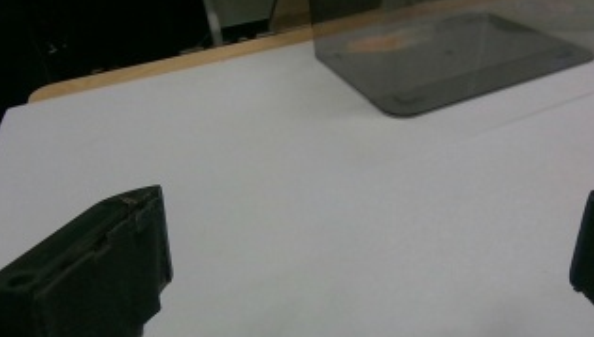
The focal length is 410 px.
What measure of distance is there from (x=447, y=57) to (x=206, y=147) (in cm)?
18.7

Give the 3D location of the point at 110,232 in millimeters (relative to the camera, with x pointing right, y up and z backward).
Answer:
(-31, -11, -70)

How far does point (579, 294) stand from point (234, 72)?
0.340 meters

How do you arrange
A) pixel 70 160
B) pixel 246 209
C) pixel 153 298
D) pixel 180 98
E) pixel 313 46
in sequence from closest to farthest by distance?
1. pixel 153 298
2. pixel 246 209
3. pixel 70 160
4. pixel 180 98
5. pixel 313 46

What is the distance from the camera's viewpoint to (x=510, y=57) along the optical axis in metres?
0.311

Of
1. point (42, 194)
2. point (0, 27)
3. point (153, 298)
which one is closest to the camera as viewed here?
point (153, 298)

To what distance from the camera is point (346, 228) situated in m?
0.225

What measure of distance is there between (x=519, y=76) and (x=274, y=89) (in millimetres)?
208

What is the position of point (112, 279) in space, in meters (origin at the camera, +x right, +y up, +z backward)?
(-0.030, -0.018, -0.069)

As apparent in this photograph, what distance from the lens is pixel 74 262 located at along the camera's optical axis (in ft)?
0.205

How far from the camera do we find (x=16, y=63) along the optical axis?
1.230 m

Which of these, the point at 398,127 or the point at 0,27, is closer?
the point at 398,127

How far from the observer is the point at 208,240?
0.231 meters

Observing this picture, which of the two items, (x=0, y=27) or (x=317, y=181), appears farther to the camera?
(x=0, y=27)

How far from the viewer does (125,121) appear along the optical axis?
0.354m

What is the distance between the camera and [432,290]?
0.185 m

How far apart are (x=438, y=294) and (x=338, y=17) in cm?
24.2

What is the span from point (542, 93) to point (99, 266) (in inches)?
13.74

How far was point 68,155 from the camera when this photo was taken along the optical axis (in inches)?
12.60

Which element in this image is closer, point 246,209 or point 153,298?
point 153,298

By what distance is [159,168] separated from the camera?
293 millimetres

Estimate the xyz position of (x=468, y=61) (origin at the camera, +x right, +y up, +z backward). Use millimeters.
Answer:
(128, 80, -298)

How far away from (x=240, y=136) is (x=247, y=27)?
1.583 meters
